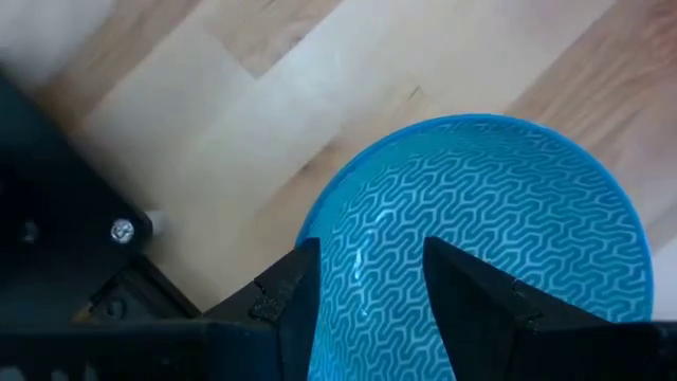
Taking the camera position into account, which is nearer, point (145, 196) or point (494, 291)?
point (494, 291)

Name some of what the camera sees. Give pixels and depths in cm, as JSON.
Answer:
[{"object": "bowl", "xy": [476, 233], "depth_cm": 14.4}]

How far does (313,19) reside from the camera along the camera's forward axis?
168mm

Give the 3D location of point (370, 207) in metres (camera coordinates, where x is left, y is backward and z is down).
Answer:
(-0.012, -0.141, 0.006)

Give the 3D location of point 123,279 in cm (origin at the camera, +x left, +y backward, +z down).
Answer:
(10.9, -17.0, 4.3)

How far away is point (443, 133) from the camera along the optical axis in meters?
0.13

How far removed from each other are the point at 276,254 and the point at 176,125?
0.09 meters

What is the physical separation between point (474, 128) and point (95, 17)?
0.19 meters

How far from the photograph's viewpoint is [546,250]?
0.14 metres

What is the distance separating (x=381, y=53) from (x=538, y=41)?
0.258 feet

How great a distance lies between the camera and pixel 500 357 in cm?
6.5

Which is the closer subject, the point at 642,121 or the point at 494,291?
the point at 494,291

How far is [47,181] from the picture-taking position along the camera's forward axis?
6.16 inches

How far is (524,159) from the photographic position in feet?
0.43

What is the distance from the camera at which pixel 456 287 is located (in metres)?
0.08

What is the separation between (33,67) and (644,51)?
308mm

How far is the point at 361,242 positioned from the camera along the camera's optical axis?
14.4 centimetres

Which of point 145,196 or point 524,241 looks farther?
point 145,196
